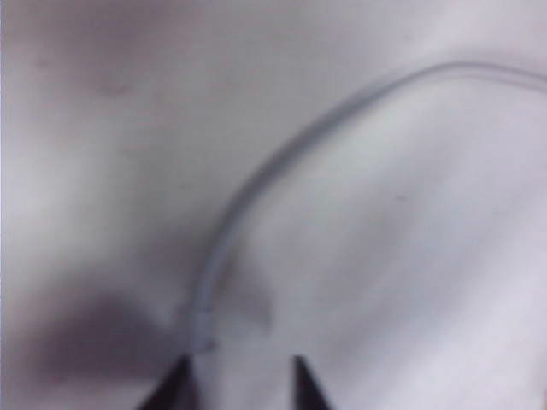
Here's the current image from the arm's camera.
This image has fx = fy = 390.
### Is the table at (410, 283) out past 30 cm from the camera? Return a boolean.
False

### Where along the depth axis is the spot at pixel (174, 25), counting from the camera?
Close to 7.6 cm.

### Tell me the distance between the camera and the spot at pixel (183, 116).
8.2 cm or so.

